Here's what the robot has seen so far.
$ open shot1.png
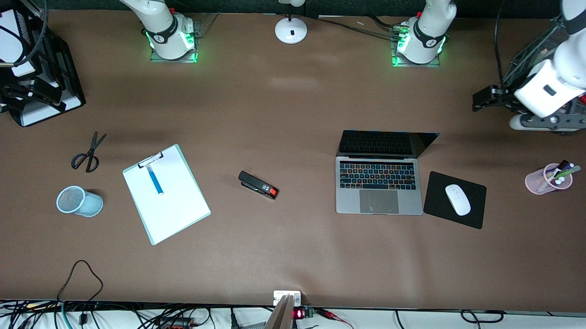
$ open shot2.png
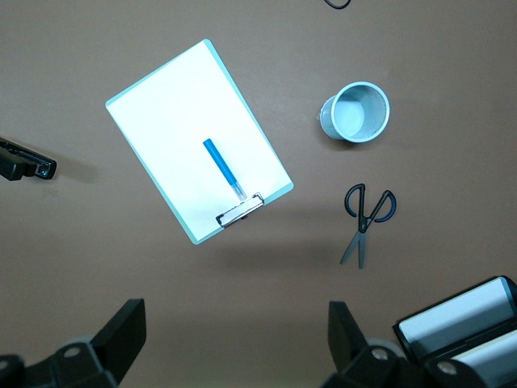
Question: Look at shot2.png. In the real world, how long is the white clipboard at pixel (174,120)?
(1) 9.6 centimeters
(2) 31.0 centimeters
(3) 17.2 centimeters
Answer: (2) 31.0 centimeters

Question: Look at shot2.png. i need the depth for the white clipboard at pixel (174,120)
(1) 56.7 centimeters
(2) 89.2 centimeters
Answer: (1) 56.7 centimeters

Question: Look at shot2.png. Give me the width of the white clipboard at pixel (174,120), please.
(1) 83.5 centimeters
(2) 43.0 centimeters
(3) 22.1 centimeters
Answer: (3) 22.1 centimeters

